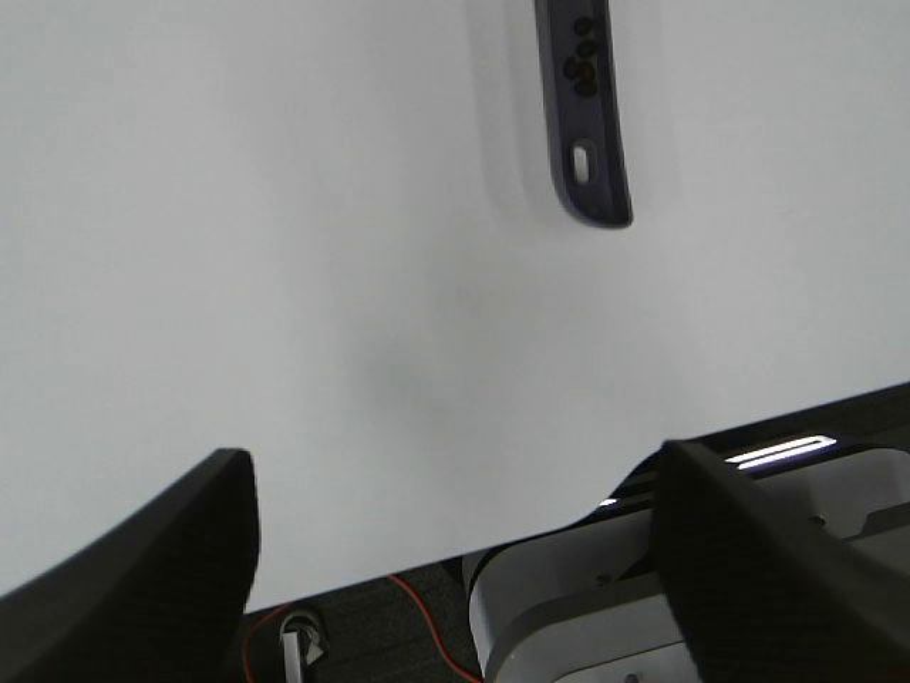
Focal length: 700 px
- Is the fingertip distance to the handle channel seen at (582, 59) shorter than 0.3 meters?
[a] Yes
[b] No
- a
